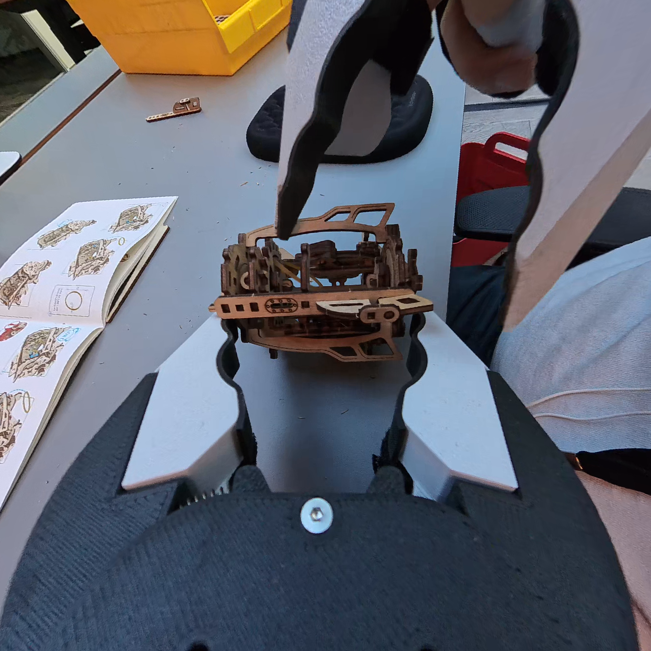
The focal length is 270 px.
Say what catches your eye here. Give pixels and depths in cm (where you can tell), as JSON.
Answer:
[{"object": "wooden model", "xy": [318, 285]}, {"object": "table", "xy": [169, 169], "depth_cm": 31.2}]

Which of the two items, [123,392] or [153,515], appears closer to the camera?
[153,515]

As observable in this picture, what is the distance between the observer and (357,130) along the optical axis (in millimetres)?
126

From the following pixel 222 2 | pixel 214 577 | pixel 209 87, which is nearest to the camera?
pixel 214 577

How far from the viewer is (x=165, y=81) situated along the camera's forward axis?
43.5 centimetres

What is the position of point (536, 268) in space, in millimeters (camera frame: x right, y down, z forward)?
(57, -15, 73)

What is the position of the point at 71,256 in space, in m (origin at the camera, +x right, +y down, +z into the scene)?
(-0.229, -0.063, 0.247)

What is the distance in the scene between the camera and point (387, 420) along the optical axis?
0.149 m

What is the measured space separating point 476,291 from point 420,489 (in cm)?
28.6

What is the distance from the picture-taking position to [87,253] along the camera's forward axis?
0.244 metres

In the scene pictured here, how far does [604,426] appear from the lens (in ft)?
0.444

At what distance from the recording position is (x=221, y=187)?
0.907 feet

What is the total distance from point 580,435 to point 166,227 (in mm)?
342

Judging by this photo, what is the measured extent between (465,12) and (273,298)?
127 mm

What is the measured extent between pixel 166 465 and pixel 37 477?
0.629 ft

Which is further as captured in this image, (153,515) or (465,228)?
(465,228)

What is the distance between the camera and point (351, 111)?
11.6 cm

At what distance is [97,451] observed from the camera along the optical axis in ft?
0.214
